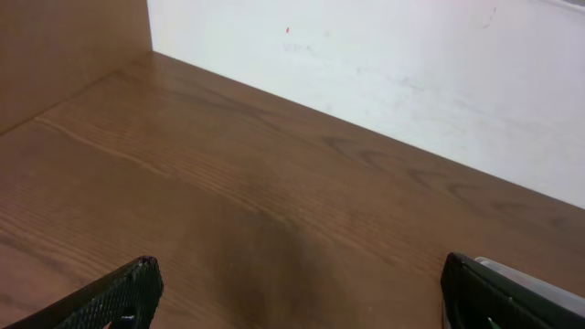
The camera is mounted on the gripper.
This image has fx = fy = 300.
**Question:** What's the depth to pixel (184,122)?
A. 401 millimeters
B. 621 millimeters
**Answer:** B.

**Question:** what is distance of the table at (273,183) to the camera
A. 1135 millimeters
B. 2327 millimeters
C. 270 millimeters
D. 554 millimeters
**Answer:** D.

**Question:** How far back from the lens is pixel (91,274)?
A. 384 millimeters
B. 731 millimeters
C. 106 millimeters
D. 202 millimeters
**Answer:** A.

**Question:** How far off is pixel (465,104) from whoever took this picture?
A. 1100 millimeters
B. 349 millimeters
C. 620 millimeters
**Answer:** C.

**Question:** distance camera pixel (302,239)
A. 237 millimeters
B. 482 millimeters
**Answer:** B.

**Question:** the depth at pixel (540,128)?
A. 601 millimeters
B. 1282 millimeters
**Answer:** A.

**Question:** Tell me which of pixel (493,41) and pixel (119,218) is more distant from the lens.
A. pixel (493,41)
B. pixel (119,218)
**Answer:** A.

